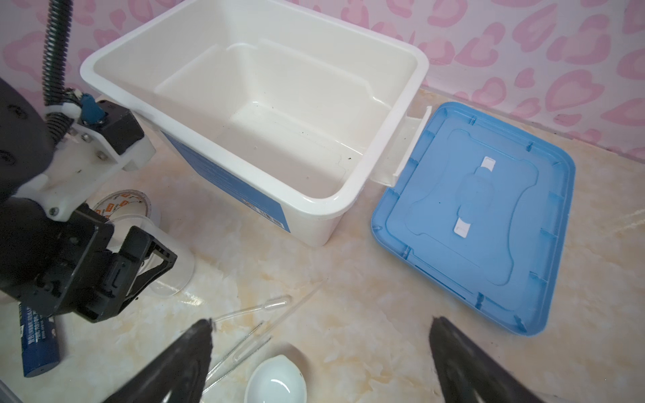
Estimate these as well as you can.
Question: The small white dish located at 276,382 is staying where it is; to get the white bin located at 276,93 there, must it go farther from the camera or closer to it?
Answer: closer

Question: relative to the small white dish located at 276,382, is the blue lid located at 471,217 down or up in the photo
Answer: up

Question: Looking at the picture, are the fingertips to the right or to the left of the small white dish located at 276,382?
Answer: right

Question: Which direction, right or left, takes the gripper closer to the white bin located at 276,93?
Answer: left

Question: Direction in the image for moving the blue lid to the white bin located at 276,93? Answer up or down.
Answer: up

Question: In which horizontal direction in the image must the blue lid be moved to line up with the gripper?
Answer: left

